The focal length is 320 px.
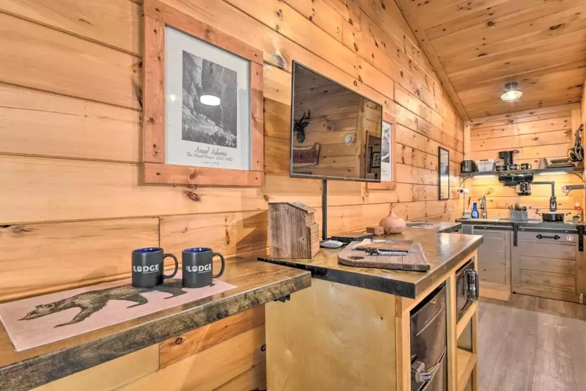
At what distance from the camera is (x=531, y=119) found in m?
4.22

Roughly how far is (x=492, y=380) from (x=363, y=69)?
220 cm

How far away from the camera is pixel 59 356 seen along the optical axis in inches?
19.5

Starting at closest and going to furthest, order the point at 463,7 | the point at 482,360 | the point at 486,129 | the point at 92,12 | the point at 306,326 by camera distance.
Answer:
the point at 92,12 < the point at 306,326 < the point at 482,360 < the point at 463,7 < the point at 486,129

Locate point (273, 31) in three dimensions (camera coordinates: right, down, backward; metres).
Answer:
(-0.09, -0.77, -1.51)

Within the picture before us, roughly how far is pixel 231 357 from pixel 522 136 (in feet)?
15.5

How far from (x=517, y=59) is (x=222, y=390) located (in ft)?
12.5

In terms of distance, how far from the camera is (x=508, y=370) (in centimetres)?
215

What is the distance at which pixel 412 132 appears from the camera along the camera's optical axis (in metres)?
2.96

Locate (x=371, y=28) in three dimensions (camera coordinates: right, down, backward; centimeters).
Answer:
(58, -123, -236)

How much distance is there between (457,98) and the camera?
4.10 m

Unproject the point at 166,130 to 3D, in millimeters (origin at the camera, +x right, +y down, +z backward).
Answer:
(-421, -217, -1069)

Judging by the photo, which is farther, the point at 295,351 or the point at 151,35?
the point at 295,351

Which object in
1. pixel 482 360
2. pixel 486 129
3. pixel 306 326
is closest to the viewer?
pixel 306 326

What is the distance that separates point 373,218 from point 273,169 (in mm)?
1088

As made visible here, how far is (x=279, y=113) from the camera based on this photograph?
1.53 metres

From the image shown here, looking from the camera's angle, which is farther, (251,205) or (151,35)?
(251,205)

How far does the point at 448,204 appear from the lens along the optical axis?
3.96 meters

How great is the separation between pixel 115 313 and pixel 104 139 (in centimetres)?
53

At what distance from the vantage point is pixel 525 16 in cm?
271

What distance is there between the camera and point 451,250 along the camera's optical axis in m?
1.34

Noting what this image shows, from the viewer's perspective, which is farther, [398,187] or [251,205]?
[398,187]

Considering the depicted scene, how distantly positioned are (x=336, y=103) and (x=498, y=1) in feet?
7.03
